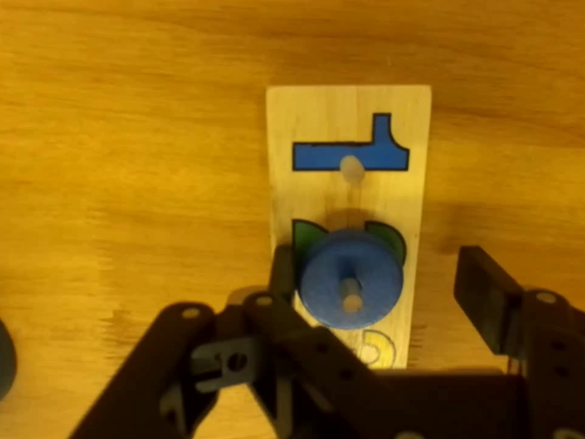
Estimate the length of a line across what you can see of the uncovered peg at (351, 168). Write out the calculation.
Real size ≈ 1.2 cm
Edges: (345, 156), (359, 184)
Size in the image = √((359 − 345)² + (184 − 156)²) = 31 px
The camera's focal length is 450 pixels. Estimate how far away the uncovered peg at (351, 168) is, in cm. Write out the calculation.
Distance = focal length × real size ÷ size in the image = 450 × 1.2 ÷ 31 = 17.4 cm
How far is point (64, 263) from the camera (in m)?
0.178
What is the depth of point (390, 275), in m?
0.158
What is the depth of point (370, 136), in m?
0.160
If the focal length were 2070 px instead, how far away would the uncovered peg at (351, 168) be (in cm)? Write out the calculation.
Distance = focal length × real size ÷ size in the image = 2070 × 1.2 ÷ 31 = 80.1 cm
